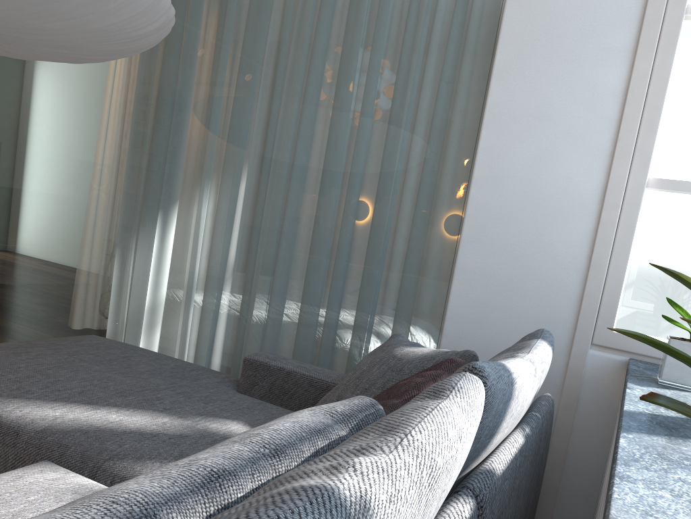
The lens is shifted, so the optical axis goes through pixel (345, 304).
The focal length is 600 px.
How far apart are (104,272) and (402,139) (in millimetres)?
1649

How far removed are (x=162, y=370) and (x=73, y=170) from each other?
1.43m

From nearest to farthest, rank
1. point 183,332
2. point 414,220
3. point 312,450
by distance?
1. point 312,450
2. point 414,220
3. point 183,332

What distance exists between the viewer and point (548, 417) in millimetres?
1698

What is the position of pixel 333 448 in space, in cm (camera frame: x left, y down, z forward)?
(2, 19, 77)

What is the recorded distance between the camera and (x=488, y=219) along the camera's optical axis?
2.12 m

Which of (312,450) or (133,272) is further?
(133,272)

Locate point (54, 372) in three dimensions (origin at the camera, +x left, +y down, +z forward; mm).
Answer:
(960, 223, 1968)

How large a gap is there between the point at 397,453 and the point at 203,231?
7.40 ft

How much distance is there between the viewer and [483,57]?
2.11 meters

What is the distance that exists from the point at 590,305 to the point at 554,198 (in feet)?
1.25

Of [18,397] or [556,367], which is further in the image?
[556,367]

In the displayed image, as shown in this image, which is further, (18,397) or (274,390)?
(274,390)

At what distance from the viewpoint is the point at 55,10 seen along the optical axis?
1534 mm

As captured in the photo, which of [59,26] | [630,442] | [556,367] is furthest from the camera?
[556,367]

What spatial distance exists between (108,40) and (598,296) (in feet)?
5.64

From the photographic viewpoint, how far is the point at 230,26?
2.58 meters

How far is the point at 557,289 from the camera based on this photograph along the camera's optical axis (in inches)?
79.7

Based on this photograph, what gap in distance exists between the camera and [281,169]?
2.49 meters

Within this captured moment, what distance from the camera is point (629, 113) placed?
1898 millimetres

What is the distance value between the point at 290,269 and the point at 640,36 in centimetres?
148

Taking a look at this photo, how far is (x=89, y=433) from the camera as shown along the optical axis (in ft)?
5.09

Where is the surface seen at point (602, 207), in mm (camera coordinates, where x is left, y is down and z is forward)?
(-840, -318, 1953)
